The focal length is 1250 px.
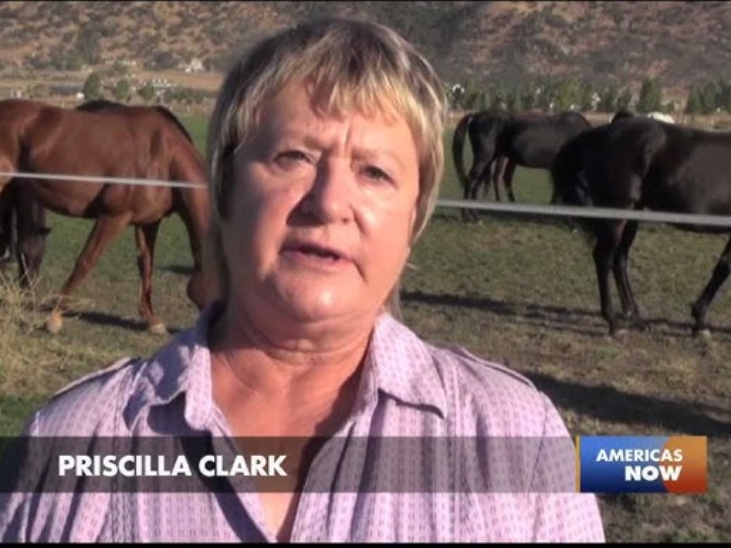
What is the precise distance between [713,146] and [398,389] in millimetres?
7857

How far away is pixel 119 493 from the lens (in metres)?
1.49

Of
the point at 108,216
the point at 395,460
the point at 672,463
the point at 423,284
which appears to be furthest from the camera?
the point at 423,284

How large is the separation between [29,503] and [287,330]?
38 cm

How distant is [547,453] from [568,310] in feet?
27.5

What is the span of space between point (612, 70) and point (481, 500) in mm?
58527

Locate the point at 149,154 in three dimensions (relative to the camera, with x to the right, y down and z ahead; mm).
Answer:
(-1513, -841, 8748)

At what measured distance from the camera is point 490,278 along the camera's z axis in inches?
448

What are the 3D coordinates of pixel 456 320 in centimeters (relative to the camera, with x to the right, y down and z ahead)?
(68, 35, 935)

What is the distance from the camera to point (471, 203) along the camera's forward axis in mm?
3288

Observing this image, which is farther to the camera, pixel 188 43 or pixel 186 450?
pixel 188 43

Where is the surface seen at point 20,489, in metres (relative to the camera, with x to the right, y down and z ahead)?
(-0.42, 0.26, 1.51)

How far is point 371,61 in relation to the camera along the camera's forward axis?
1580 mm

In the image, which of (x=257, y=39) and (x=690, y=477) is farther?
(x=690, y=477)

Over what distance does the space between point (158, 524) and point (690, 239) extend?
13.0 meters

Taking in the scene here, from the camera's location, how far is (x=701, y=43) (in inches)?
2389

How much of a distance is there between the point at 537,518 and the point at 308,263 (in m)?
0.42

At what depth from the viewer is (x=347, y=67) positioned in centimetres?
157

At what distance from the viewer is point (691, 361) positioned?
7.93 meters

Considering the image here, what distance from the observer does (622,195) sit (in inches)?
356

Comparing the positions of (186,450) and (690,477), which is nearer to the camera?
(186,450)

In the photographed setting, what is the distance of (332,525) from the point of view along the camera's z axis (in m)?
1.49

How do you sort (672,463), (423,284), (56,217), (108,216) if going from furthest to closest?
(56,217) > (423,284) > (108,216) > (672,463)
